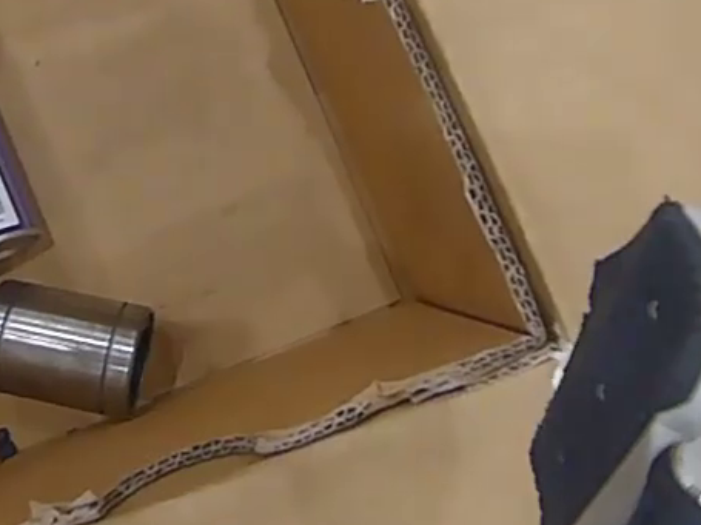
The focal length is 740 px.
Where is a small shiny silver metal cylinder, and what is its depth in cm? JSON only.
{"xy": [57, 345], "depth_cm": 31.5}
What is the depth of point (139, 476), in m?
0.231
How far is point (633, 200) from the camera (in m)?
0.199
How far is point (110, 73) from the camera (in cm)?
37.2
